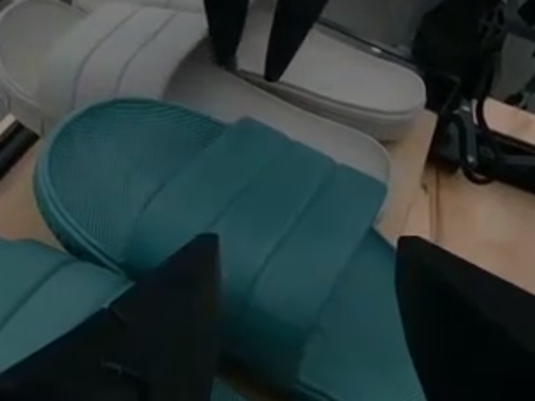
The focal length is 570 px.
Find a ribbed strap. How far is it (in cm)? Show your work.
Position in the image: (263, 190)
Edge pixels: (158, 195), (335, 284)
Size in pixels = sqrt((335 - 158)^2 + (284 - 195)^2) = 198 px
Real size: about 7.6 cm
Depth = focal length * real size / size in pixels = 570 * 7.6 / 198 = 21.9 cm
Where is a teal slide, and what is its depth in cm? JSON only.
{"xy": [157, 176], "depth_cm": 24.5}
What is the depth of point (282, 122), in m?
0.35
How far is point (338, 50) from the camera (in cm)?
42.3
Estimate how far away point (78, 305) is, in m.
0.20
